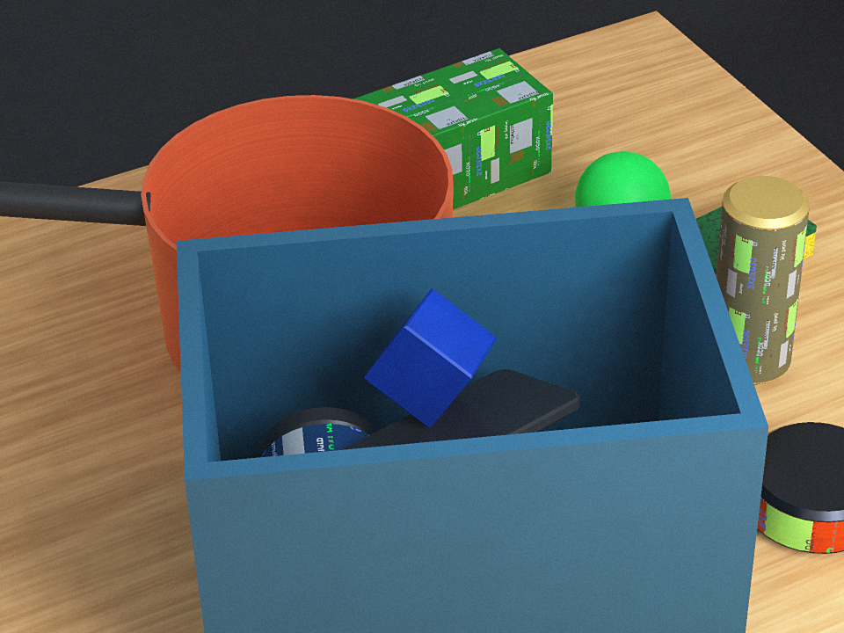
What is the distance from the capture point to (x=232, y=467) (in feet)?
3.515

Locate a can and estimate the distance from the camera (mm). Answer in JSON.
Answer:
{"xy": [763, 269], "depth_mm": 1301}

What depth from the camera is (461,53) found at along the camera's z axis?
2.987 m

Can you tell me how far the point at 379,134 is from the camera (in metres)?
1.429

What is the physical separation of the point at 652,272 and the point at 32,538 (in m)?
0.405

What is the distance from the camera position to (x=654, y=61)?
1.664 metres

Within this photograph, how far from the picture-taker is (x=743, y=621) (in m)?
1.180

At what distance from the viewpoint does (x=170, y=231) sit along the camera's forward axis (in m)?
1.417

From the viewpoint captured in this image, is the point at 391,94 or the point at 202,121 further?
the point at 391,94

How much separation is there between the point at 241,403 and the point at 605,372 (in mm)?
225

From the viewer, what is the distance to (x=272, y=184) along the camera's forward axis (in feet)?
4.815

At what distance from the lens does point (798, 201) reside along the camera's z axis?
1294 millimetres

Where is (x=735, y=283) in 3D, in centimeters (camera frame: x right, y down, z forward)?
(19.5, -2.1, 131.6)

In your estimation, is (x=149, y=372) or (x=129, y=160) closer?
(x=149, y=372)

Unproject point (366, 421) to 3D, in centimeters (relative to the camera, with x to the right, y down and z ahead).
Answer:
(-3.3, 6.2, 124.8)

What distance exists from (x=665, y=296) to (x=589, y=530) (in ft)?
0.670

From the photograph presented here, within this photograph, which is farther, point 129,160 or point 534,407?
point 129,160

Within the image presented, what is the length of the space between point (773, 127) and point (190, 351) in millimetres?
616
